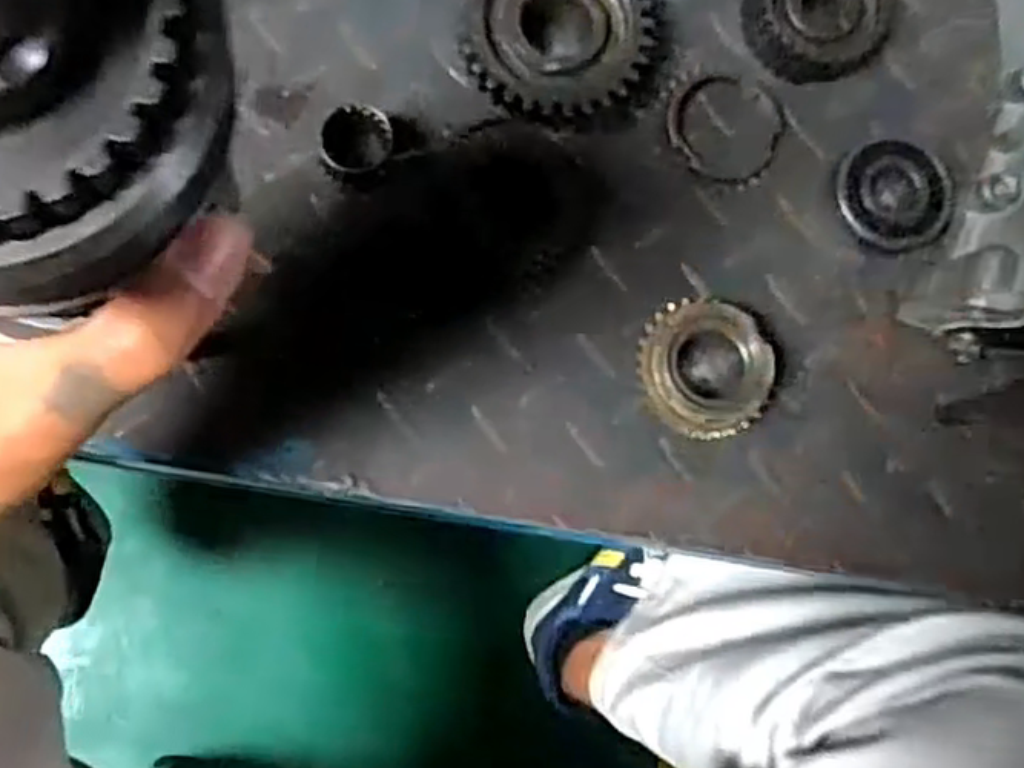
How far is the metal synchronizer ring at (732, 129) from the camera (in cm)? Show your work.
Edge pixels: (665, 128), (784, 128)
Actual size: about 5.2 cm
Apparent size = 784 - 665 = 119 px
Focal length: about 990 px
Depth = focal length * actual size / apparent size = 990 * 5.2 / 119 = 43.3 cm
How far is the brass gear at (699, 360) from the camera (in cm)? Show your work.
Edge pixels: (707, 297), (707, 441)
Actual size: about 5.8 cm
Apparent size = 441 - 297 = 144 px
Depth = focal length * actual size / apparent size = 990 * 5.8 / 144 = 39.9 cm
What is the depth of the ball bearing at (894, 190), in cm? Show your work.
Edge pixels: (835, 197), (953, 197)
Actual size: about 5.0 cm
Apparent size = 953 - 835 = 118 px
Depth = focal length * actual size / apparent size = 990 * 5.0 / 118 = 41.9 cm
